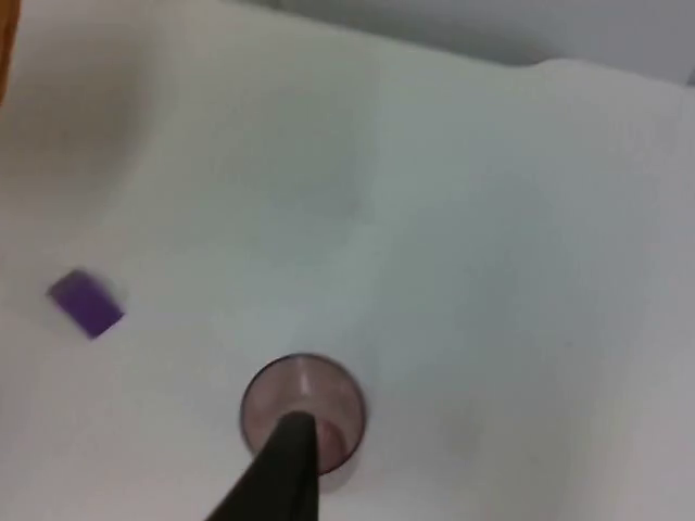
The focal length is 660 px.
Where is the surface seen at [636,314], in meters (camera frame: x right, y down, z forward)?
(0.209, 0.025, 0.480)

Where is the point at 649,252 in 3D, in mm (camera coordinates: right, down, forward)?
(229, -20, 505)

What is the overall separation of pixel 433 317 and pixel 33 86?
40.6 centimetres

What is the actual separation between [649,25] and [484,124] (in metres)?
0.166

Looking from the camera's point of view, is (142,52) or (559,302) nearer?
(559,302)

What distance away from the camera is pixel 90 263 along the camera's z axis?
50.1 centimetres

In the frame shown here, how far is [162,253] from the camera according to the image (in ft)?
1.659

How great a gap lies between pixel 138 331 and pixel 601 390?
1.064ft

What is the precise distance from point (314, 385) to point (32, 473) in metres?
0.192

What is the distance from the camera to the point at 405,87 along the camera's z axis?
0.587 metres

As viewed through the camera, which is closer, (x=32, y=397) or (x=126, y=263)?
(x=32, y=397)

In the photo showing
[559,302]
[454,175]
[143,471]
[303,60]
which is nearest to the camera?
[143,471]

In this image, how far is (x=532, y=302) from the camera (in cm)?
48.5

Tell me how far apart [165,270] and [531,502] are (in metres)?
0.302

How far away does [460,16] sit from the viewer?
0.640 metres

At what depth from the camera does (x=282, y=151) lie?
553mm

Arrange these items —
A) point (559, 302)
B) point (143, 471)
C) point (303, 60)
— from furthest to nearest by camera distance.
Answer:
1. point (303, 60)
2. point (559, 302)
3. point (143, 471)

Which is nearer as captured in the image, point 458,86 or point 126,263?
point 126,263

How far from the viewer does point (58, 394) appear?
0.453 metres

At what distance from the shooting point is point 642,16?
22.35 inches

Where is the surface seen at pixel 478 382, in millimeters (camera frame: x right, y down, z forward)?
(91, 71, 456)

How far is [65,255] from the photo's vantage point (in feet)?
1.655

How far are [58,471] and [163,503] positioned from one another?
0.072 m
